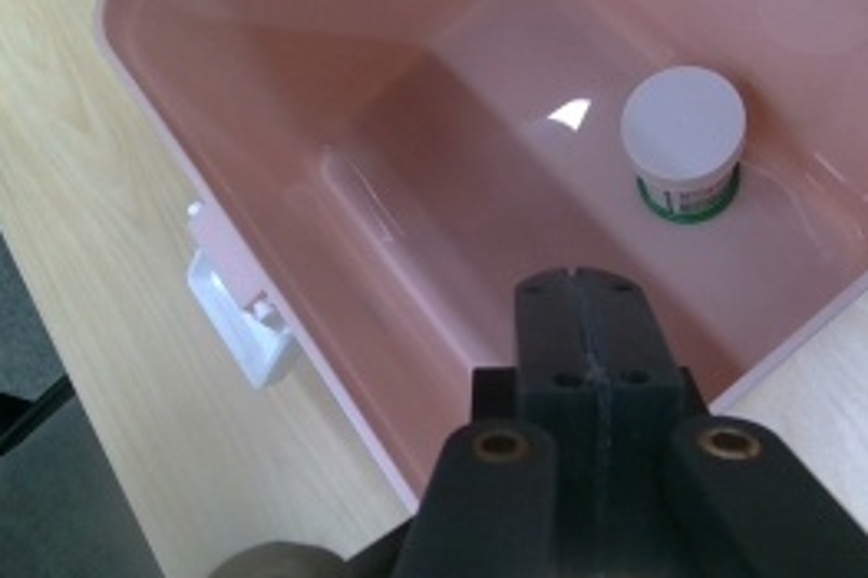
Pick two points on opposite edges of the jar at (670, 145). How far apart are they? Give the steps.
True size ≈ 3.9 cm
Endpoints: (622, 145), (744, 145)
Size in pixels = 744 - 622 = 122 px
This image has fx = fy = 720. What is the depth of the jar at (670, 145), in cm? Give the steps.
Depth = focal length * true size / size in pixels = 720 * 3.9 / 122 = 23.0 cm
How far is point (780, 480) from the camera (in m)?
0.068
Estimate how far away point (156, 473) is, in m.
0.326
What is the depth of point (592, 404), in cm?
8.2
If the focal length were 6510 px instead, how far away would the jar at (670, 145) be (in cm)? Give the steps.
Depth = focal length * true size / size in pixels = 6510 * 3.9 / 122 = 208.1 cm
